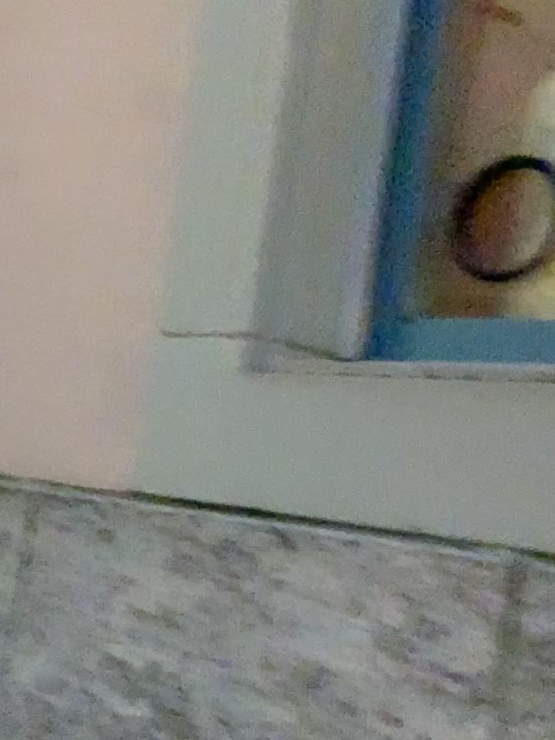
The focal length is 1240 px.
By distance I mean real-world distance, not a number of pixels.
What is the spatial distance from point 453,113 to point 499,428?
1.55 ft

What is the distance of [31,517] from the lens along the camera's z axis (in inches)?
54.5

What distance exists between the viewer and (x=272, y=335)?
1.27 m

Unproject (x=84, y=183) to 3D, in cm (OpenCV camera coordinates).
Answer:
(-23, -22, 146)

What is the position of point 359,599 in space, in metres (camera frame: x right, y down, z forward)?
(0.07, 0.20, 1.09)

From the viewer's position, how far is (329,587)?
1112 mm

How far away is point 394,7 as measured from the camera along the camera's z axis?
54.4 inches

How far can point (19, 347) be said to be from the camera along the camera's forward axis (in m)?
1.48

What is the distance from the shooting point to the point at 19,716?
134cm

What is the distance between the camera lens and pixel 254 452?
1224 millimetres

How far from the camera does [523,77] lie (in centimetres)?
140

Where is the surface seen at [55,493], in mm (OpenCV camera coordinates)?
(-252, 140, 1383)

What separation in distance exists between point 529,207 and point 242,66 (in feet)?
1.10

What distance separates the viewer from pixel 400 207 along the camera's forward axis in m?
1.36
